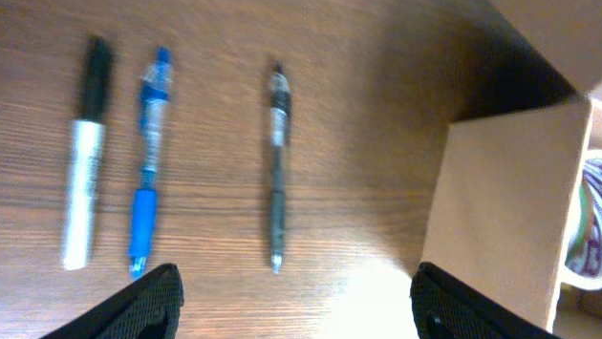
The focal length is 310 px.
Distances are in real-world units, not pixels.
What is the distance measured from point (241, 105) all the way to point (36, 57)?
0.119 metres

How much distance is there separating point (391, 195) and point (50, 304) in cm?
23.4

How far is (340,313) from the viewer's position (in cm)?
23.0

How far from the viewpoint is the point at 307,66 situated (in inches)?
8.79

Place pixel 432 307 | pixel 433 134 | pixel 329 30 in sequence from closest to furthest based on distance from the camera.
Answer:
pixel 432 307 → pixel 329 30 → pixel 433 134

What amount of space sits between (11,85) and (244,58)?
0.439ft

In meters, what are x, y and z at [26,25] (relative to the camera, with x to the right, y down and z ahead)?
(-0.158, -0.083, 0.178)

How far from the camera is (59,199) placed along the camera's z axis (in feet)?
0.598

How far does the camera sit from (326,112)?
0.227 metres

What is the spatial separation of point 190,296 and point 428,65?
0.814 feet

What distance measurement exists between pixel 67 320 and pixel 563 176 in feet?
0.956

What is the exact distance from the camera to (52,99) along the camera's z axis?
0.595ft

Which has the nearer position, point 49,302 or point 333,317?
point 49,302

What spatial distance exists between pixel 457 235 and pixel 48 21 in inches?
11.61

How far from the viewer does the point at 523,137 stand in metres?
0.186

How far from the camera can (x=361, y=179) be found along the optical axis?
0.235m

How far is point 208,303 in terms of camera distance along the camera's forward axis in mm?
205

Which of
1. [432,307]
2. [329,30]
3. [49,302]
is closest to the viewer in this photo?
[432,307]

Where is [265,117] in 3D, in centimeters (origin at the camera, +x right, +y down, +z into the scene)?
(-2.5, -3.6, 21.5)

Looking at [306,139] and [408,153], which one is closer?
[306,139]

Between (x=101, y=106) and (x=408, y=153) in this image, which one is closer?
(x=101, y=106)

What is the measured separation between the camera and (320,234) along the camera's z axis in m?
0.226

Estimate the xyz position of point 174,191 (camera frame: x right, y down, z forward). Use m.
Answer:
(-0.081, 0.014, 0.199)
